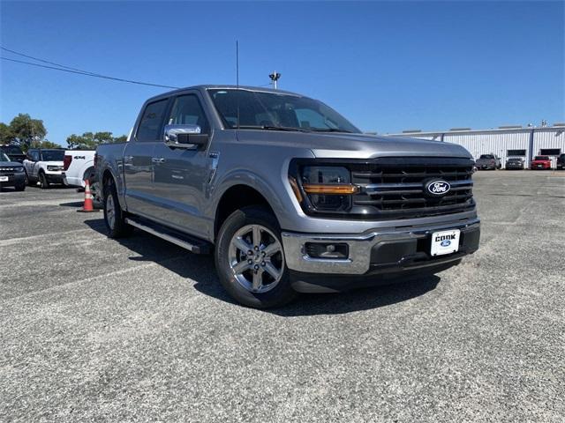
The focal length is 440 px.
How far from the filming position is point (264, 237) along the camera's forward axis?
354cm

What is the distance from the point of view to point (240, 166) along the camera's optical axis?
11.7ft

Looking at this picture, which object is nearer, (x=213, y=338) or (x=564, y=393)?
(x=564, y=393)

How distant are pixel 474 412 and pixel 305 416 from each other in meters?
0.82

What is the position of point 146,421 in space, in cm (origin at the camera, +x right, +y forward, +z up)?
(-64, 209, -100)

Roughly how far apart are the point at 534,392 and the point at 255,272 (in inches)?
79.2

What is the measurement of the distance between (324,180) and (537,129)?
51.6 m

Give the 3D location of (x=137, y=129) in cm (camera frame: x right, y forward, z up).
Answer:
(-192, 586, 108)

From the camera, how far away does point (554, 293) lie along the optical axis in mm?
3924

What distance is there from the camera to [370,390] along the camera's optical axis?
7.69ft

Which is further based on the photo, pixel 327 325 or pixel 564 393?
pixel 327 325

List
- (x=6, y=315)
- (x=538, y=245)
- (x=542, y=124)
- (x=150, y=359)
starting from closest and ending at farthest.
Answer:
(x=150, y=359)
(x=6, y=315)
(x=538, y=245)
(x=542, y=124)

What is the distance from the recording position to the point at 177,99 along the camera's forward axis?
16.2 ft

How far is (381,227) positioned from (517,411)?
1313 millimetres

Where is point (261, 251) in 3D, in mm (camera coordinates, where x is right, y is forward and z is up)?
(-163, 3490, -316)

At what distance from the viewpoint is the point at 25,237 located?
674cm

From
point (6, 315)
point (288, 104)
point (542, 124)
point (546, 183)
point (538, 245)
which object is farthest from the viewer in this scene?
point (542, 124)

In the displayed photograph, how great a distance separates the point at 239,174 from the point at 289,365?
157 centimetres

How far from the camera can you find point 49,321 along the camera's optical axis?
3.32 metres

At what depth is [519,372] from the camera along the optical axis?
254 centimetres

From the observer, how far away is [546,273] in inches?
181

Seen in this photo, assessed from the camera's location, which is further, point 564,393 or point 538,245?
point 538,245

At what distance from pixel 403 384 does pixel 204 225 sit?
2338 millimetres
